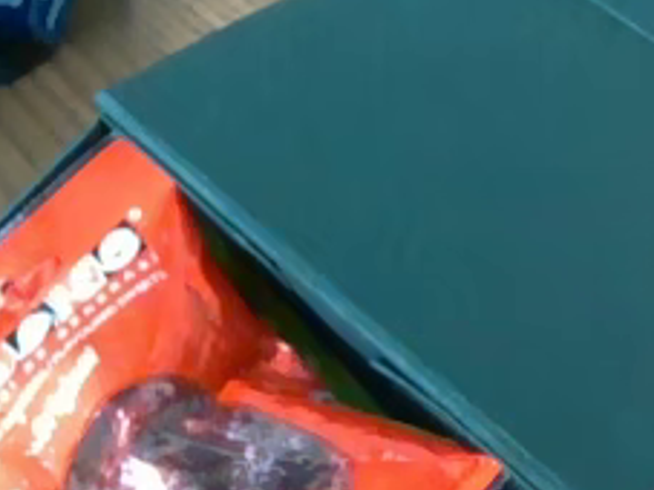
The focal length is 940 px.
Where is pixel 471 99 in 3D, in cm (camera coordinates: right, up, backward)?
(5.0, 5.0, -32.1)

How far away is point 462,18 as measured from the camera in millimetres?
348

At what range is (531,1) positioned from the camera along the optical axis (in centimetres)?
36.0

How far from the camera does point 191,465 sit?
25.1 centimetres

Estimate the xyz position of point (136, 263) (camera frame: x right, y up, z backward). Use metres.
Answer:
(-0.054, -0.006, -0.278)

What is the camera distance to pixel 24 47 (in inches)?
16.15

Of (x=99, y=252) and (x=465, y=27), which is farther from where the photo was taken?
(x=465, y=27)

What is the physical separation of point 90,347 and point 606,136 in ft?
0.598

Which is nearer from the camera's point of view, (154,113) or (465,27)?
(154,113)

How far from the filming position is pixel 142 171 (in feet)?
0.973

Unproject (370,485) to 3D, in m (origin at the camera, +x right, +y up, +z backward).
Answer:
(0.012, -0.062, -0.241)

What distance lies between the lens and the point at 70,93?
1.311 ft

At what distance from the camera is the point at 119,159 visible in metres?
0.298

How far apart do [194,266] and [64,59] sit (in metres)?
0.168

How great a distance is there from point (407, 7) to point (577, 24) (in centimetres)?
6.7

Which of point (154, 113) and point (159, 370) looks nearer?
point (159, 370)

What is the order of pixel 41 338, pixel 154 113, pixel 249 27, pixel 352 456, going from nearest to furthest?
pixel 352 456 → pixel 41 338 → pixel 154 113 → pixel 249 27

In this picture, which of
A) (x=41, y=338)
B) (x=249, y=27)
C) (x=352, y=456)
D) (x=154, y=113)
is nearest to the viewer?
(x=352, y=456)

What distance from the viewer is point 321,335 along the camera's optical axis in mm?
312

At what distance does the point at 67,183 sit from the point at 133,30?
0.428 feet

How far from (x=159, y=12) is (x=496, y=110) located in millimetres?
162

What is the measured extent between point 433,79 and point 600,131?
0.061 m

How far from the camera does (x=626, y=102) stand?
0.331m
